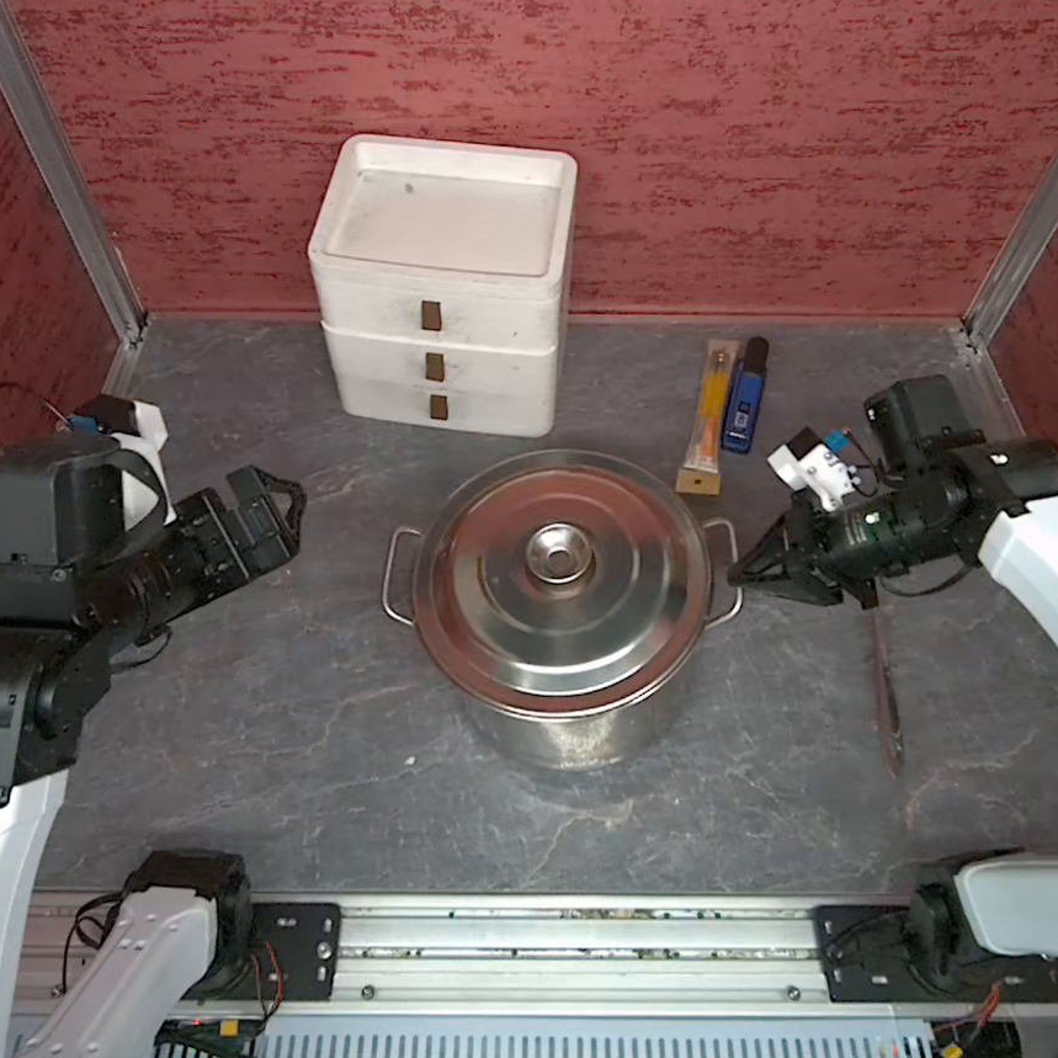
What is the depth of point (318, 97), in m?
1.006
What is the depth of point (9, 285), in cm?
97.8
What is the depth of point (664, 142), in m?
1.047
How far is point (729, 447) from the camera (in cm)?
109.0
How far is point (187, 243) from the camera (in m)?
1.172
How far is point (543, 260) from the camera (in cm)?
94.6
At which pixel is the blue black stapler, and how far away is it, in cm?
(747, 400), 108.6 cm
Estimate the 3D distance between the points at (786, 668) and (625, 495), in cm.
27.9
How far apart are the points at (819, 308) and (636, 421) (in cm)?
34.6
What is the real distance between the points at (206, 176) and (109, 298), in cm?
24.5
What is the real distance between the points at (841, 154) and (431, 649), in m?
0.754
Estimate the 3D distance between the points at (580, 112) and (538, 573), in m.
0.547
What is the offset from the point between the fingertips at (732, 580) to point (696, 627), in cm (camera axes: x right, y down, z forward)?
-3.4, 3.5, -1.9
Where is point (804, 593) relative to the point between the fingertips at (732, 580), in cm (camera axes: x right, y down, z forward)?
4.1, -0.3, -6.5
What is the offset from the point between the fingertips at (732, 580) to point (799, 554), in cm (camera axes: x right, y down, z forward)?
2.9, -3.8, -9.2
